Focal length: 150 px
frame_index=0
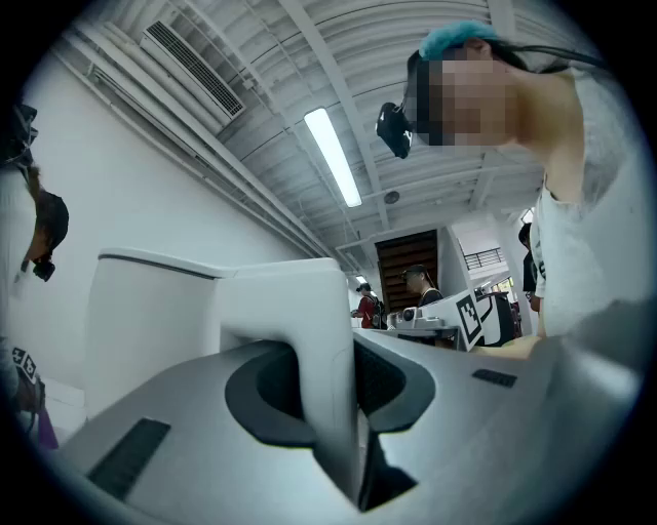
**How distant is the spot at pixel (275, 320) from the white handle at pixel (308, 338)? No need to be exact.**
about 21 mm

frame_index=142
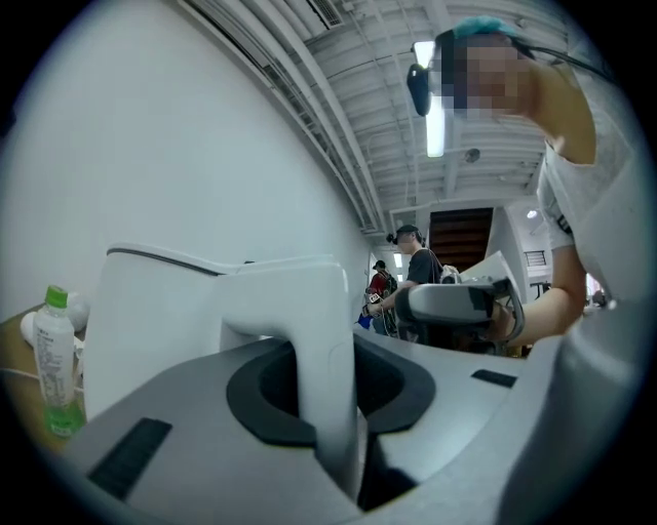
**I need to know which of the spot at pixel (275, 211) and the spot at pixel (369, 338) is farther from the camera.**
the spot at pixel (275, 211)

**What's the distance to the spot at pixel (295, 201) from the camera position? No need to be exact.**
about 1279 mm

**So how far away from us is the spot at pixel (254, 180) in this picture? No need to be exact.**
about 913 mm

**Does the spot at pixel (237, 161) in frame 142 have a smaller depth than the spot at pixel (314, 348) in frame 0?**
no

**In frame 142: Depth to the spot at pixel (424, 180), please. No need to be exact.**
about 1930 mm

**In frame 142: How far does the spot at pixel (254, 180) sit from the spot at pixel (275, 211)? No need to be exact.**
about 265 mm

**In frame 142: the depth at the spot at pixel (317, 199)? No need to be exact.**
about 1605 mm

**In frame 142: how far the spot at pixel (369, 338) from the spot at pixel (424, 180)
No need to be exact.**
about 2622 mm

